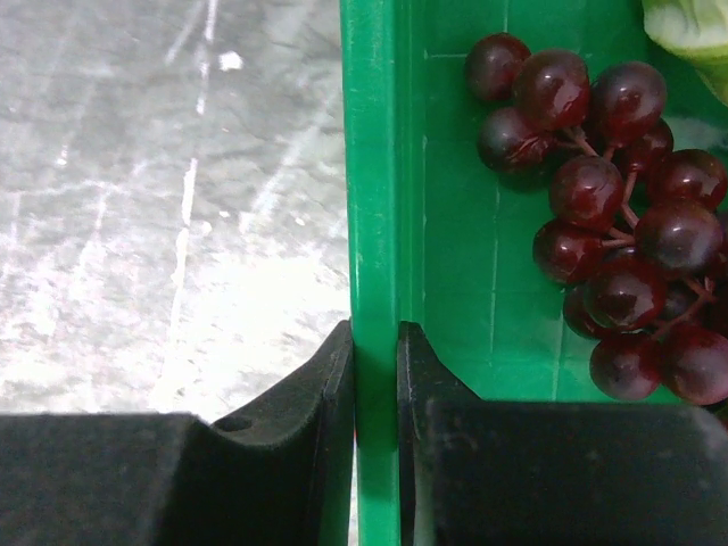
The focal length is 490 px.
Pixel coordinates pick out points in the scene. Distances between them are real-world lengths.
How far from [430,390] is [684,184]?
0.353 feet

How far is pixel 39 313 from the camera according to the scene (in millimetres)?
214

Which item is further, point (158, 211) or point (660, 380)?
point (158, 211)

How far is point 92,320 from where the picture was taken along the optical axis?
0.211 m

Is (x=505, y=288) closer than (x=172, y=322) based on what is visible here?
Yes

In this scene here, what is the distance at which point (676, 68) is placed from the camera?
0.154 meters

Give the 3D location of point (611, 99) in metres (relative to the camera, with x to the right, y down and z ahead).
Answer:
(0.071, -0.050, 0.136)

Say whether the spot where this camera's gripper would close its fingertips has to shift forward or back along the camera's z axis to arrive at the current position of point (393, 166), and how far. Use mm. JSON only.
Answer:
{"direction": "back", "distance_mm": 37}

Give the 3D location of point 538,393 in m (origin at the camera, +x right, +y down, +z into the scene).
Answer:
(0.067, 0.046, 0.186)

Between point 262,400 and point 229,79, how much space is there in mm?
130

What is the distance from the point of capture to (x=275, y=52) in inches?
6.80

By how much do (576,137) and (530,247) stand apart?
1.73 inches

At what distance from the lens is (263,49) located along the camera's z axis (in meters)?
0.173

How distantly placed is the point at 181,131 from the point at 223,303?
0.219 feet

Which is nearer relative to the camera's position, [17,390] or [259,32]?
[259,32]

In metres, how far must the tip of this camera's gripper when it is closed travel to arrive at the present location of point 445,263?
0.045

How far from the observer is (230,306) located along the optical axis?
20.2cm

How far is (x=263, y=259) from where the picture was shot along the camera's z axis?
0.638 ft

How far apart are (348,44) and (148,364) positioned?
16.4 cm

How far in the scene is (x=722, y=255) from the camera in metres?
0.132

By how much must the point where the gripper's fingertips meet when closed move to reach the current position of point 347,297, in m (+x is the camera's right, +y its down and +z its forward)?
(-0.012, -0.008, 0.046)

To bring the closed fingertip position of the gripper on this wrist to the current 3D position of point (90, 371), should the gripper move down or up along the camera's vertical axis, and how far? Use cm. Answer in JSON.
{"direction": "down", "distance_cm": 2.4}

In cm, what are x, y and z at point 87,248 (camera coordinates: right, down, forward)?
(-10.9, -1.0, 20.2)

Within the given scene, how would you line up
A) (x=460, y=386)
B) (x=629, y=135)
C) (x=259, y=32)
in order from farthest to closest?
1. (x=259, y=32)
2. (x=629, y=135)
3. (x=460, y=386)

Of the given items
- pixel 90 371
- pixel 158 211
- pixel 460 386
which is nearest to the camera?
pixel 460 386

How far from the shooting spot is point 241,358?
0.208 meters

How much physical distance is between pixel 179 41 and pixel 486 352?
157 millimetres
